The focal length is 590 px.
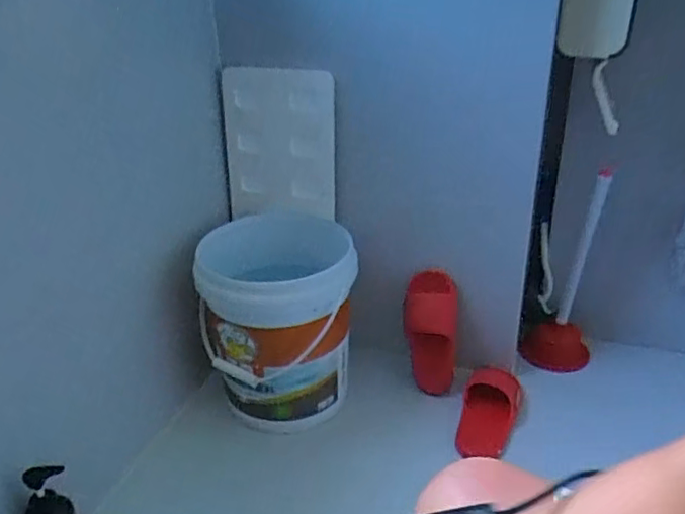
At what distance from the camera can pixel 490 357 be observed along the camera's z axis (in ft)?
4.46

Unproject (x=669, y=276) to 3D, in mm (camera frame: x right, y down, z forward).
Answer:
(726, 44, 1324)

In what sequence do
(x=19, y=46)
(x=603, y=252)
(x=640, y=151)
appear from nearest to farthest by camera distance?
1. (x=19, y=46)
2. (x=640, y=151)
3. (x=603, y=252)

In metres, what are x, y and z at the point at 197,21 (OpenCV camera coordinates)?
(-0.285, -0.462, 1.160)

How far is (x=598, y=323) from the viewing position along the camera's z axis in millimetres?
1363

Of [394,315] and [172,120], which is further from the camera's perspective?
[394,315]

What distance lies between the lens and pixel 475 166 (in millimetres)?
1206

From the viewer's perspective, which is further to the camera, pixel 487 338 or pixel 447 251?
pixel 487 338

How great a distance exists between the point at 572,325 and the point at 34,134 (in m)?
1.20

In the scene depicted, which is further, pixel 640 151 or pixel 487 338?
pixel 487 338

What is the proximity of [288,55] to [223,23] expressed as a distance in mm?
141

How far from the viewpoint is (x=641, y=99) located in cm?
115.0

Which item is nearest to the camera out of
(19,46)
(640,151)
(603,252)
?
(19,46)

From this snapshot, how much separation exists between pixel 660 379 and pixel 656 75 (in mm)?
682

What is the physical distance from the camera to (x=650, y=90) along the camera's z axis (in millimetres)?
1149

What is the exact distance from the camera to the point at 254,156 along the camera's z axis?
1.24 m

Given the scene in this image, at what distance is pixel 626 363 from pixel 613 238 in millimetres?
301

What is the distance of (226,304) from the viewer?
1033 mm

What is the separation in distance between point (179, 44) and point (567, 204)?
974 millimetres

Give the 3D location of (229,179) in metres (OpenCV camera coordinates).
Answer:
(-0.240, -0.163, 1.248)

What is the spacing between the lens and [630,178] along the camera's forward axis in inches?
47.97

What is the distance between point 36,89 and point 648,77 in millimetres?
1145

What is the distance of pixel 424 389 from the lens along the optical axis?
1.33 m
